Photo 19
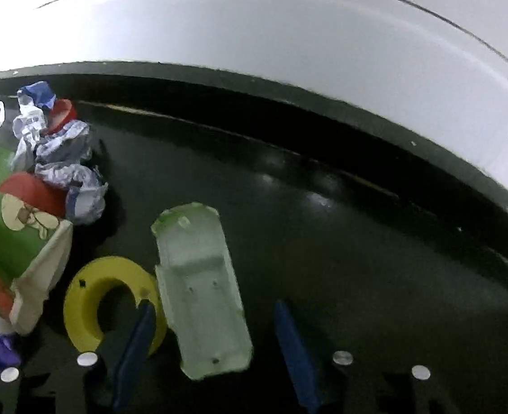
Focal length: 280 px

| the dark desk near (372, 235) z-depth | 0.156 m. |
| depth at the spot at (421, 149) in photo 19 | 0.138 m. |
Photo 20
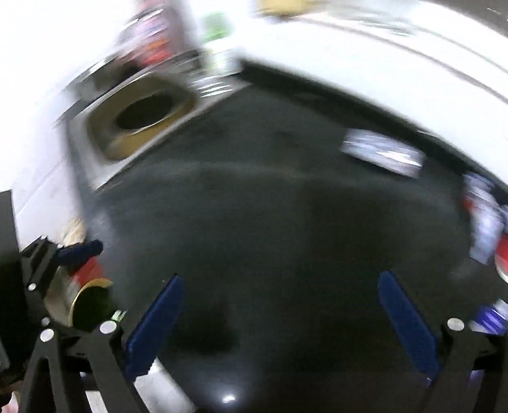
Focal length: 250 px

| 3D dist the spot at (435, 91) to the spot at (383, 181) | 0.177 m. |
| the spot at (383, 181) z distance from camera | 0.346 m. |
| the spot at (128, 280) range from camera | 0.321 m. |
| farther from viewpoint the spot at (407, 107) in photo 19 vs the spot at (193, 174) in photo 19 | The spot at (193, 174) in photo 19. |
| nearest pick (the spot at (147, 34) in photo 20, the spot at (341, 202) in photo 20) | The spot at (341, 202) in photo 20. |
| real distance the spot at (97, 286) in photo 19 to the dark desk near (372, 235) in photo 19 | 0.162 m. |
